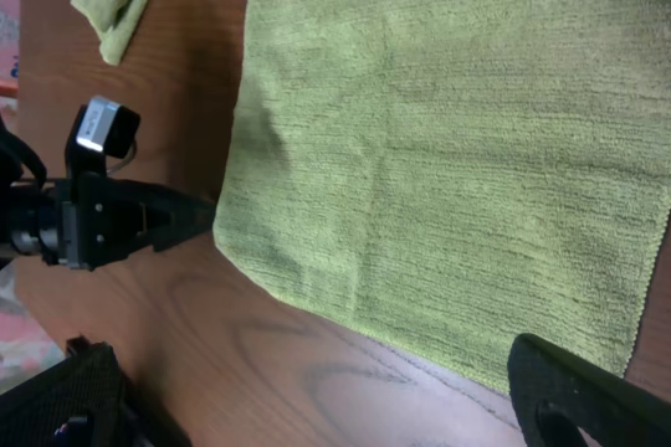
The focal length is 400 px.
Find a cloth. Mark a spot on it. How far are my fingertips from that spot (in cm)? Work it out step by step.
Where the fingertips would meet: at (303, 369), depth ≈ 9.5 cm
Cloth: at (452, 171), depth ≈ 24.4 cm
Forward = object depth − fingertip depth = 24.4 − 9.5 = 14.9 cm
Right of the fingertips ≈ 9.0 cm
Down from the fingertips ≈ -6.5 cm
Total distance = √(forward² + right² + down²) = √(14.9² + 9.0² + (-6.5)²) = 18.6 cm
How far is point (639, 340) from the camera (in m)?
0.190
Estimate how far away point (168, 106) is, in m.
0.444
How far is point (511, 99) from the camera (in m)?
0.221
